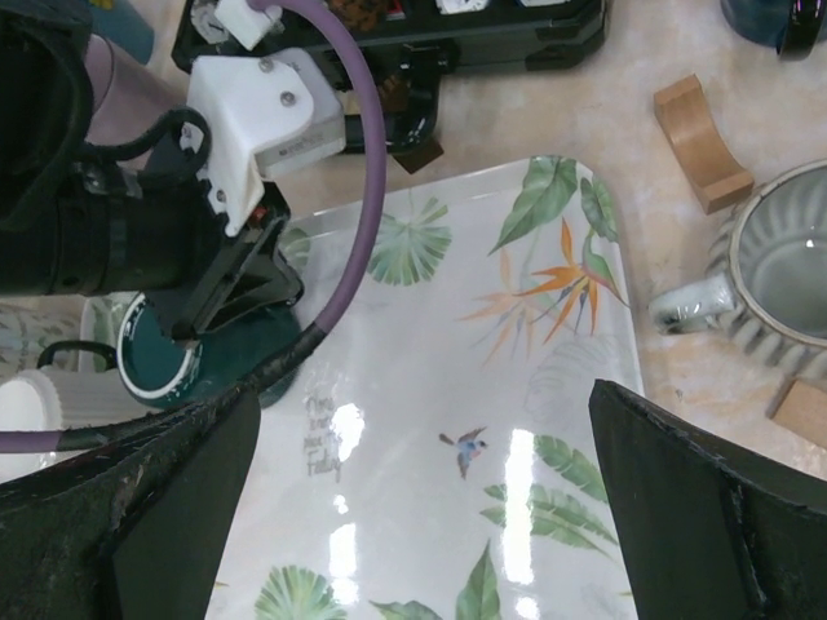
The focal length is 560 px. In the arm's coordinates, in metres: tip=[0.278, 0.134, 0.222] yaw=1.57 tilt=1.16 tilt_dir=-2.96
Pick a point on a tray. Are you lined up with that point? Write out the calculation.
Tray: at (424, 509)
Spot straight below the gripper: (557, 428)
Gap right in the picture ≈ -0.086 m
Gap up in the picture ≈ -0.048 m
Picture right, in the arm's axes = (cos(yaw), sin(yaw)) = (cos(1.57), sin(1.57)) = (0.001, 1.000)
Picture up, in the arm's axes = (-sin(yaw), cos(yaw)) = (-1.000, 0.001)
Move = gap right × picture right + gap up × picture up = -0.086 × (0.001, 1.000) + (-0.048) × (-1.000, 0.001) = (0.048, -0.086) m
Target = tip + move = (0.278, 0.134) + (0.048, -0.086) = (0.326, 0.048) m
Length of the move = √(0.048² + (-0.086)²) = 0.098 m
Lined up (within 0.02 m)? 0.098 ≥ 0.02, so no
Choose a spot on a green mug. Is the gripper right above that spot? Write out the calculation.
Green mug: at (173, 375)
Spot straight below the gripper: (557, 428)
Gap right in the picture ≈ -0.213 m
Gap up in the picture ≈ 0.031 m
Picture right, in the arm's axes = (cos(yaw), sin(yaw)) = (cos(1.57), sin(1.57)) = (0.001, 1.000)
Picture up, in the arm's axes = (-sin(yaw), cos(yaw)) = (-1.000, 0.001)
Move = gap right × picture right + gap up × picture up = -0.213 × (0.001, 1.000) + 0.031 × (-1.000, 0.001) = (-0.031, -0.213) m
Target = tip + move = (0.278, 0.134) + (-0.031, -0.213) = (0.247, -0.079) m
Length of the move = √((-0.031)² + (-0.213)²) = 0.215 m
Lined up (within 0.02 m)? 0.215 ≥ 0.02, so no
